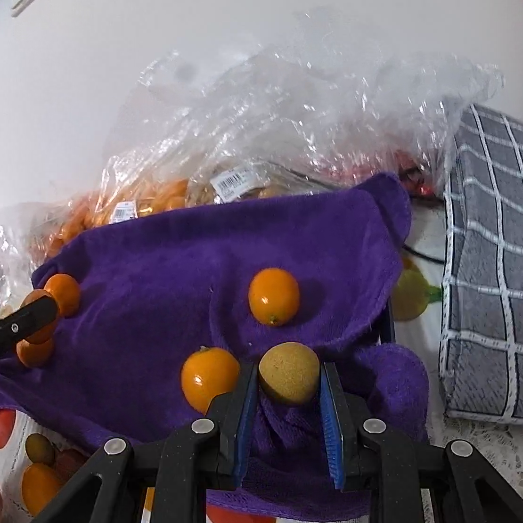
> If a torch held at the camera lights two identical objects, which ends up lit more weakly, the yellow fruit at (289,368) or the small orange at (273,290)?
the small orange
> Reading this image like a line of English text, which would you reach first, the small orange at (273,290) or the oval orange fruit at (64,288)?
the oval orange fruit
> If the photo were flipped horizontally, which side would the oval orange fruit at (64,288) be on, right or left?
right
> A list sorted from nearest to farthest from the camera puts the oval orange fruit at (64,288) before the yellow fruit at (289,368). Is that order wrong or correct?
wrong
